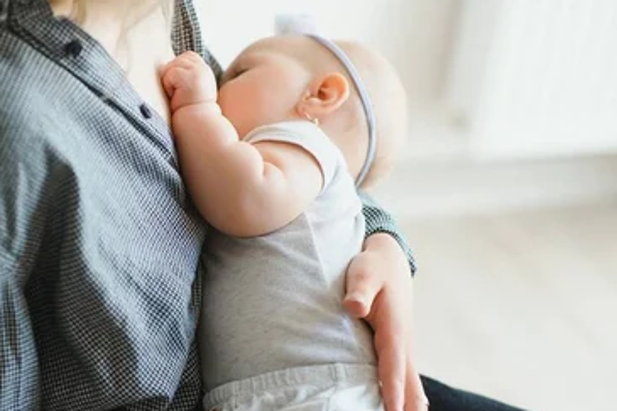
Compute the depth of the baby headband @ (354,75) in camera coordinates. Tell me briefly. The estimated depth of the baby headband @ (354,75) from the camera is 148.2 cm.
